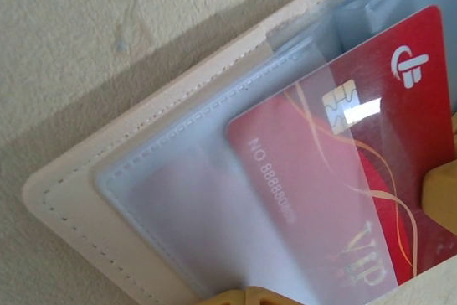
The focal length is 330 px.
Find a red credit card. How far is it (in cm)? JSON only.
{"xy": [337, 152], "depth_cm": 8.1}
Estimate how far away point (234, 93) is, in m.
0.073
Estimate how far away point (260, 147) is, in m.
0.076
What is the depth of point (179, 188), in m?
0.075
